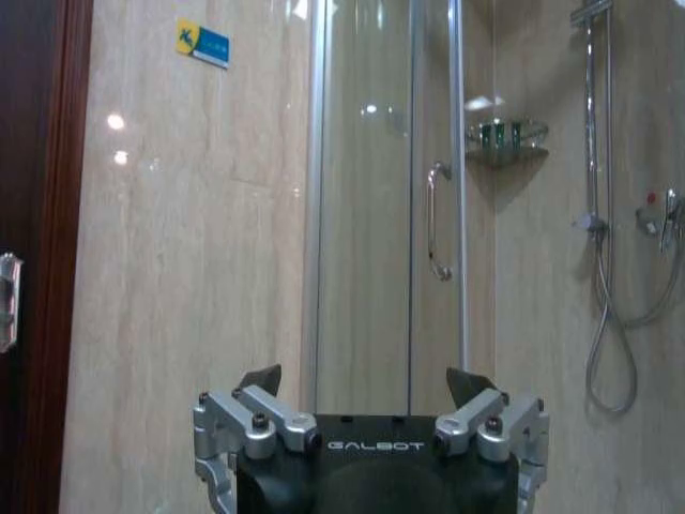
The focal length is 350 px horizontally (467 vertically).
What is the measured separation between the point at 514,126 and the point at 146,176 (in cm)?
119.1

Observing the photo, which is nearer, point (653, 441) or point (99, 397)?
point (99, 397)

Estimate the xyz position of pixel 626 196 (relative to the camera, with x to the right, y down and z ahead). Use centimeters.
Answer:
(82.7, -14.9, 105.6)

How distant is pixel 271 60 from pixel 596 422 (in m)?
1.213

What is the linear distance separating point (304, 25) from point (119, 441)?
2.854ft

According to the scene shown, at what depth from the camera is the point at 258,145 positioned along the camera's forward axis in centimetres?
87.8

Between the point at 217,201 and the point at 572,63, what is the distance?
3.915ft

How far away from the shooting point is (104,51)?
72.1 centimetres

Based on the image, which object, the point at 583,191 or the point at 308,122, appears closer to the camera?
the point at 308,122

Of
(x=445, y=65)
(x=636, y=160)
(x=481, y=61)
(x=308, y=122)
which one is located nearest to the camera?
(x=445, y=65)

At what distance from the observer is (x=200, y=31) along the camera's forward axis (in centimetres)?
81.9

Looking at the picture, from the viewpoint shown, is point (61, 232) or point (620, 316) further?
point (620, 316)

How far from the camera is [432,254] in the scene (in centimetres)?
59.5

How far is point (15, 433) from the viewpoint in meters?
0.653

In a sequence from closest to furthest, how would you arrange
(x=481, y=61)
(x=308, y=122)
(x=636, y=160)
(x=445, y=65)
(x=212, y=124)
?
1. (x=445, y=65)
2. (x=212, y=124)
3. (x=308, y=122)
4. (x=636, y=160)
5. (x=481, y=61)

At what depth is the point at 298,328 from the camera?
910 millimetres

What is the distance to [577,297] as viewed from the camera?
112.5 cm

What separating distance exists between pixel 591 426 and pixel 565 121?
747 millimetres

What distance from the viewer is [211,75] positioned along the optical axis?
828 mm

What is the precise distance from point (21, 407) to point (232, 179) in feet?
1.679

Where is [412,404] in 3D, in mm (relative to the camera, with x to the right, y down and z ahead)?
(109, 188, 621)

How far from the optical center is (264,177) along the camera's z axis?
2.901 ft

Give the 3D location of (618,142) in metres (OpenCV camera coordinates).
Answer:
(0.822, -0.277, 1.083)
